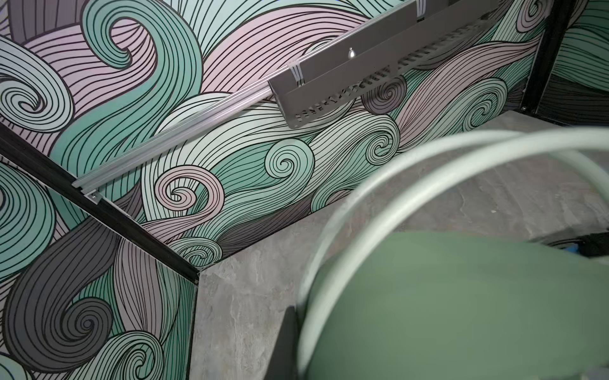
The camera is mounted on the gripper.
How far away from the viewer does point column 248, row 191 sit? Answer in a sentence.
The z-distance from the camera to point column 248, row 191 is 626 millimetres.

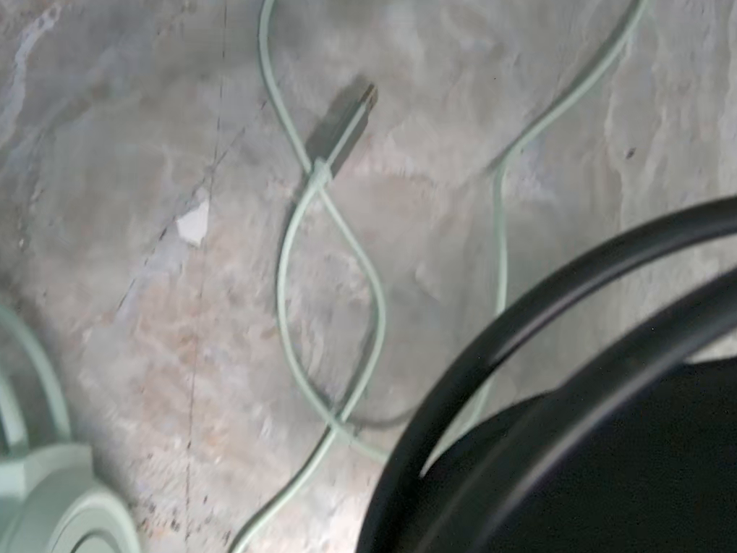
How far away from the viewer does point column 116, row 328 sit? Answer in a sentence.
The z-distance from the camera to point column 116, row 328 is 235 millimetres.

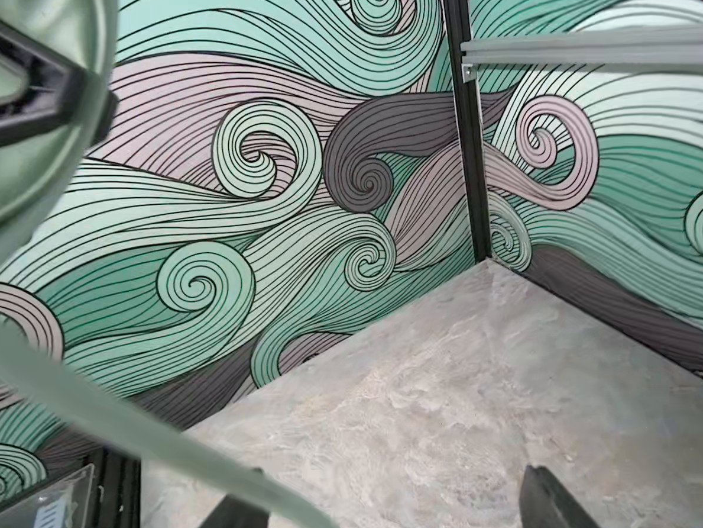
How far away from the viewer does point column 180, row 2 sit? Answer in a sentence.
The z-distance from the camera to point column 180, row 2 is 538 millimetres.

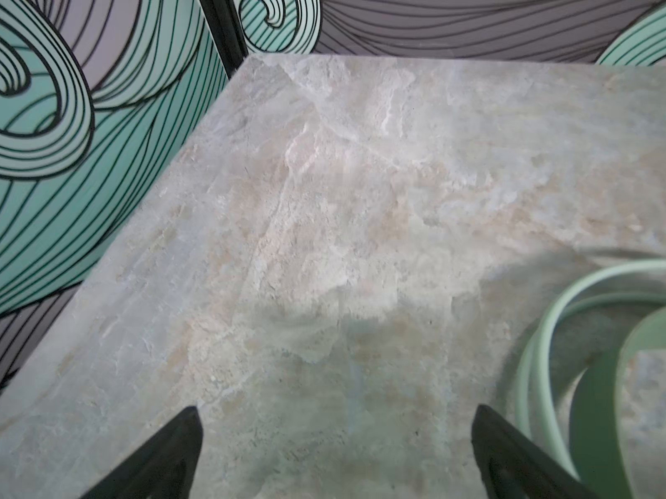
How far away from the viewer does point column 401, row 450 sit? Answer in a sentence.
The z-distance from the camera to point column 401, row 450 is 142 millimetres.

